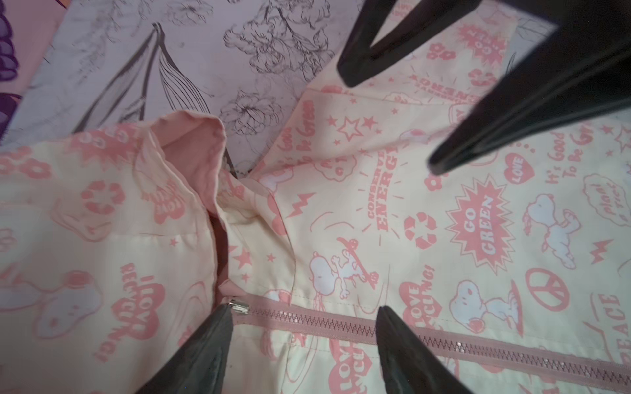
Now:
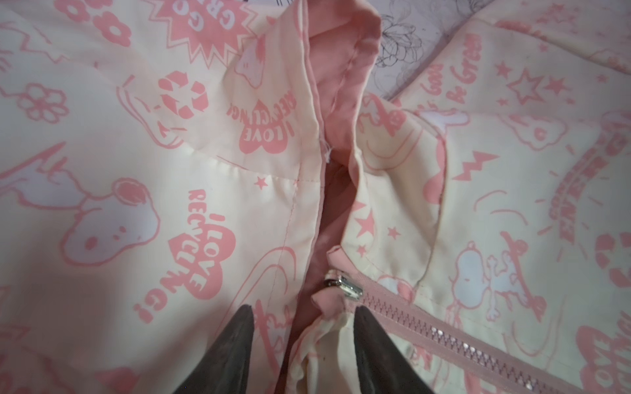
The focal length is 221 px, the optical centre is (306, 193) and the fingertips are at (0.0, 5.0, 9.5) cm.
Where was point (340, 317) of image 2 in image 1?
[238, 330]
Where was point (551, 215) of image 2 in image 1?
[370, 216]
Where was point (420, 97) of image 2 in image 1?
[278, 154]
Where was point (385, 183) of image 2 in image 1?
[257, 225]
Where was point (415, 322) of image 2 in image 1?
[293, 316]
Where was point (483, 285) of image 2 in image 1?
[333, 276]
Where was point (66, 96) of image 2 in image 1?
[12, 230]
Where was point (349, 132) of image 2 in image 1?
[214, 206]
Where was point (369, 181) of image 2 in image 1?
[239, 229]
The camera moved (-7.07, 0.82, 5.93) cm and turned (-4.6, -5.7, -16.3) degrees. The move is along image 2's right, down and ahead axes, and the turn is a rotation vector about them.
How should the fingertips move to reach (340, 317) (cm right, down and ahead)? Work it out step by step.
Same point in image 1: (238, 330)
Lens distortion: small
With the camera's turn undone = (238, 330) rotated by (4.6, 5.7, 16.3) degrees = (233, 284)
Parallax in x = 233 - 340 = -107 px
Pixels from centre = 233 - 306 = -73 px
Depth = (focal length · move right - pixels from centre · move ahead) / parallax = (221 · (-7.07) - (-73) · 5.93) / (-107) = (-1562.47 - (-432.89)) / (-107) = -1129.58 / (-107) = 10.6 cm
Right of the camera ≈ 1.7 cm
Down from the camera ≈ 5.6 cm
From the fingertips = (right, down, depth) - fingertips = (1.7, 5.6, 10.6) - (0.0, 5.0, 9.5) = (1.7, 0.6, 1.1) cm
Between the fingers? maybe
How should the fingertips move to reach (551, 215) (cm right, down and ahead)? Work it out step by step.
Same point in image 1: (370, 216)
Lens distortion: small
With the camera's turn undone = (370, 216) rotated by (4.6, 5.7, 16.3) degrees = (387, 219)
Parallax in x = 387 - 551 = -164 px
Pixels from centre = 387 - 306 = 81 px
Depth = (focal length · move right - pixels from centre · move ahead) / parallax = (221 · (-7.07) - 81 · 5.93) / (-164) = (-1562.47 - 480.33) / (-164) = -2042.8 / (-164) = 12.5 cm
Right of the camera = (x - centre x) · depth / focal length = (551 - 306) · 12.5 / 221 = 13.9 cm
Down from the camera = (y - centre y) · depth / focal length = (215 - 193) · 12.5 / 221 = 1.2 cm
From the fingertips = (right, down, depth) - fingertips = (13.9, 1.2, 12.5) - (0.0, 5.0, 9.5) = (13.9, -3.8, 3.0) cm
Between the fingers? no
